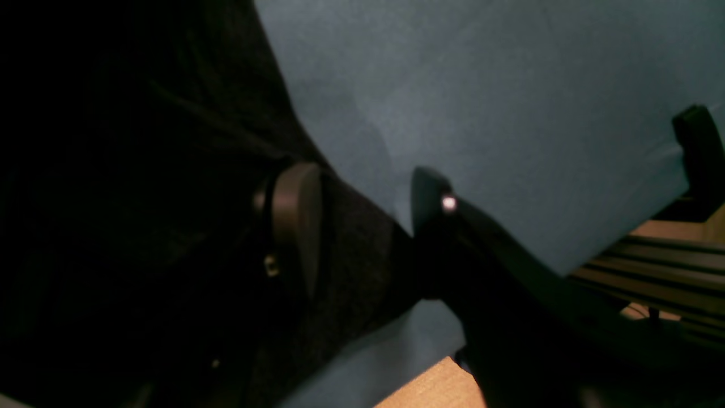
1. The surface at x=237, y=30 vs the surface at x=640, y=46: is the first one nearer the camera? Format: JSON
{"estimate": true}
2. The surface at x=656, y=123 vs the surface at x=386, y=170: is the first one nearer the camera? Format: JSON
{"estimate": false}
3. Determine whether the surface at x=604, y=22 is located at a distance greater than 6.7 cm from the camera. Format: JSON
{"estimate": true}
